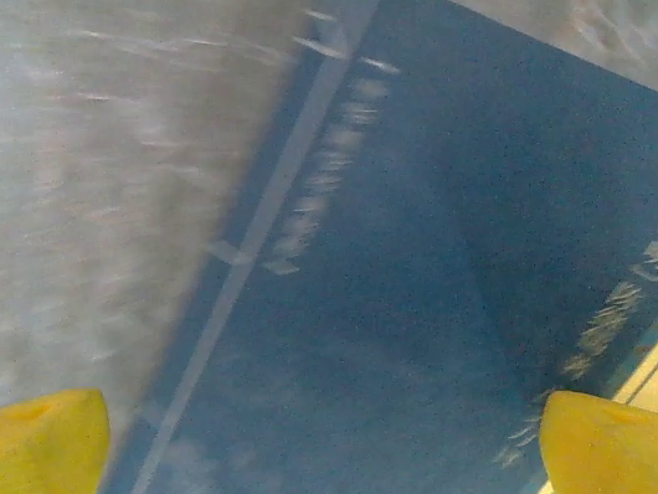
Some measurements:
dist point 262,267 to point 26,410? [cm] Digits only.
5.2

is point 556,108 behind point 29,271 depth-wise
nope

Tell me if point 26,410 is farther away than point 262,267.
nope

Distance from camera to point 205,292: does it exceed 20cm?
nope

Please tell me the depth of point 211,98 as seen from the camera. [cm] Digits only.
11.3

